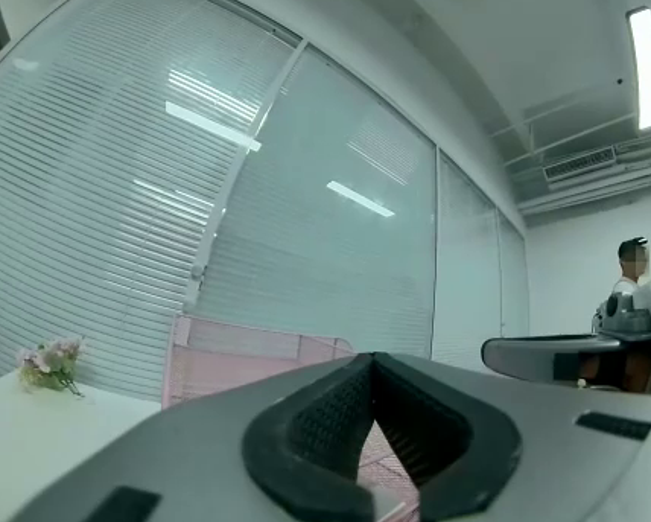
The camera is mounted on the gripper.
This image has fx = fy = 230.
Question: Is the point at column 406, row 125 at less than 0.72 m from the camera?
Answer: No.

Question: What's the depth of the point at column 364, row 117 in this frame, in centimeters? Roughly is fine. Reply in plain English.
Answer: The z-distance from the camera to the point at column 364, row 117 is 103 cm.

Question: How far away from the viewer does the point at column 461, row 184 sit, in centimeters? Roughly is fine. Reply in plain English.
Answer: Along the camera's viewing axis, the point at column 461, row 184 is 147 cm out.

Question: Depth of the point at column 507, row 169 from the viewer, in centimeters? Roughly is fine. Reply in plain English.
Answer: The point at column 507, row 169 sits 207 cm from the camera.

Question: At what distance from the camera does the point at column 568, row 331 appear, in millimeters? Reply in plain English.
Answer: The distance from the camera to the point at column 568, row 331 is 1558 mm.

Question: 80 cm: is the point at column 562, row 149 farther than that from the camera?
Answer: Yes.

